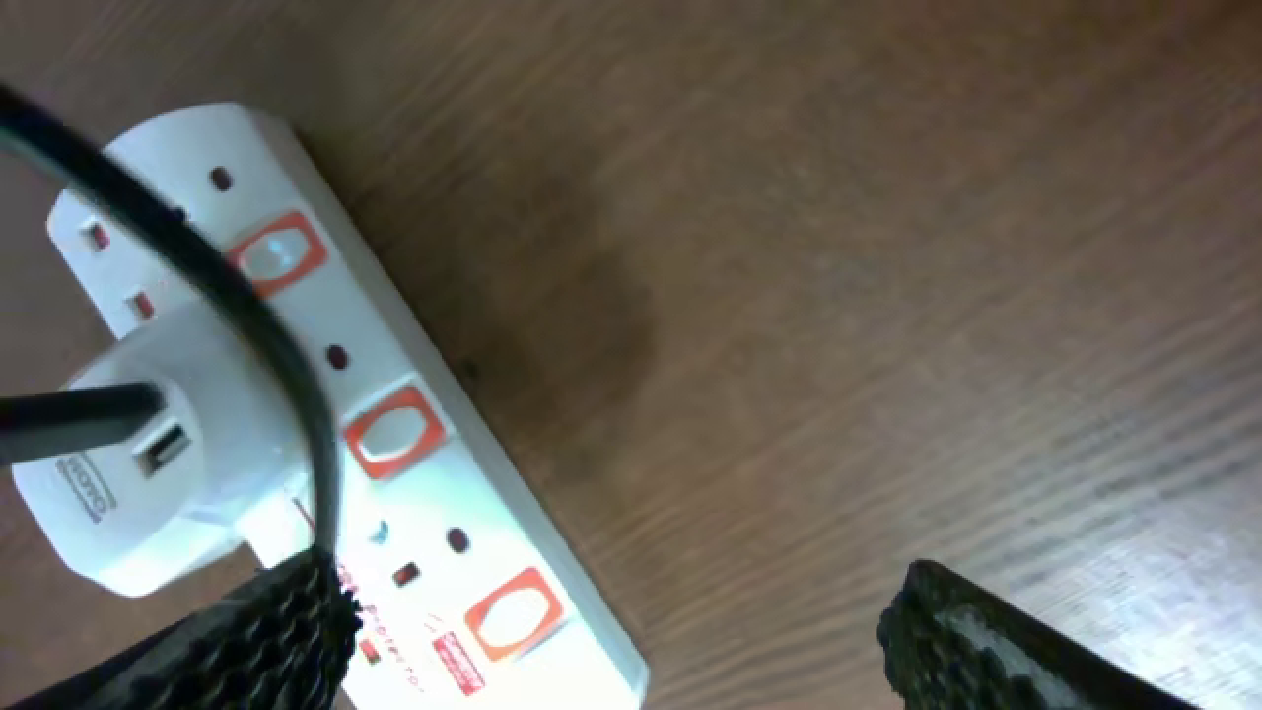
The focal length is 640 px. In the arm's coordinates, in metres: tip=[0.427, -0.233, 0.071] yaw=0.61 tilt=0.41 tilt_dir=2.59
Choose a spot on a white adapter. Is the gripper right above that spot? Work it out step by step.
White adapter: at (139, 474)
Where the gripper would land: (676, 466)
Error right in the picture ≈ -0.109 m
Error up in the picture ≈ 0.007 m
Picture right, in the arm's axes = (cos(yaw), sin(yaw)) = (cos(0.61), sin(0.61)) = (0.820, 0.573)
Picture up, in the arm's axes = (-sin(yaw), cos(yaw)) = (-0.573, 0.820)
Move = error right × picture right + error up × picture up = -0.109 × (0.820, 0.573) + 0.007 × (-0.573, 0.820) = (-0.093, -0.057) m
Target = tip + move = (0.427, -0.233) + (-0.093, -0.057) = (0.334, -0.290) m
Length of the move = √((-0.093)² + (-0.057)²) = 0.109 m
Lined up (within 0.02 m)? 0.109 ≥ 0.02, so no
